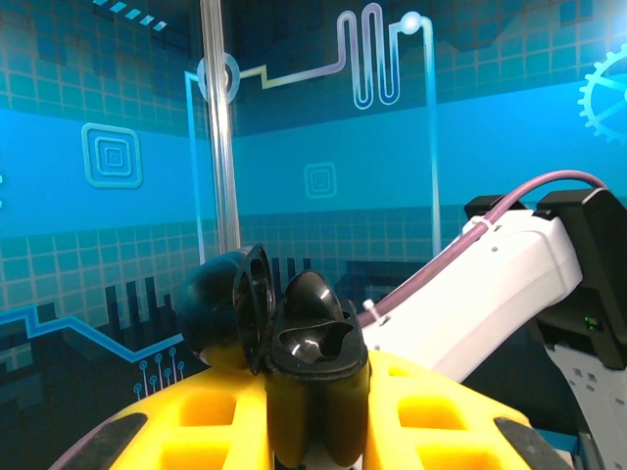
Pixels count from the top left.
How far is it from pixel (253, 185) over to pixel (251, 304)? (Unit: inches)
33.9
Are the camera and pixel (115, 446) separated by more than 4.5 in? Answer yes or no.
no
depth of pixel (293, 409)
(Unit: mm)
68
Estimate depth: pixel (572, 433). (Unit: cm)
65.9
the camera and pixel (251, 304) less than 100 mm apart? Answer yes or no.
yes
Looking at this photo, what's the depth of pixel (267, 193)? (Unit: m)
0.906
